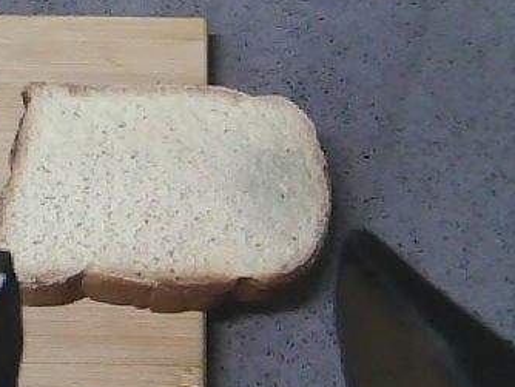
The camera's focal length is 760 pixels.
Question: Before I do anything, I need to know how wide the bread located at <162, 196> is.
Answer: It's about 14 centimeters across.

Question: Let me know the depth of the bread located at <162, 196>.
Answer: About 31 centimeters.

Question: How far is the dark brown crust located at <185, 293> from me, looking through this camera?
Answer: Maybe 29 centimeters.

